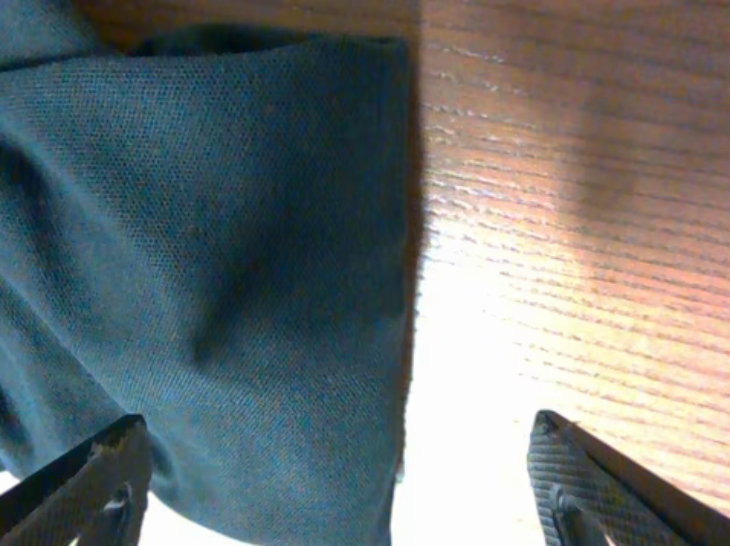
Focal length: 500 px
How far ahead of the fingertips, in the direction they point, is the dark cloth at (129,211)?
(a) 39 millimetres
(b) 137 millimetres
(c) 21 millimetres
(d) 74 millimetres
a

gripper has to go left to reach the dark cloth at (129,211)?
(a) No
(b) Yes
b

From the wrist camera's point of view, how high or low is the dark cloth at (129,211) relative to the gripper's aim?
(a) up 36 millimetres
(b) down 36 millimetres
a

